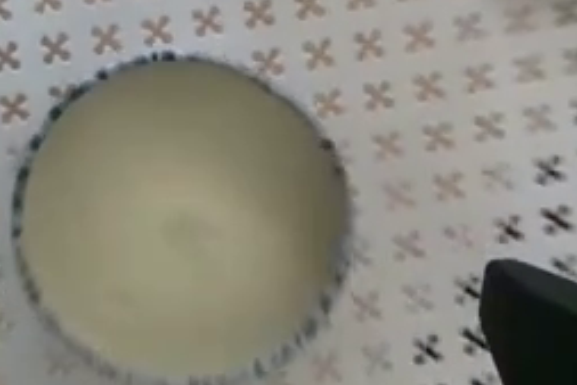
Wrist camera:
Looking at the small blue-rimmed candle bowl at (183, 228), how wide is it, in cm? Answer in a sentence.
The real-world width of the small blue-rimmed candle bowl at (183, 228) is close to 5.8 cm.
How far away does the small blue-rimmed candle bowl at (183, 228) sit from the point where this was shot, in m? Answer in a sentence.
The camera sees the small blue-rimmed candle bowl at (183, 228) at a depth of 0.135 m.
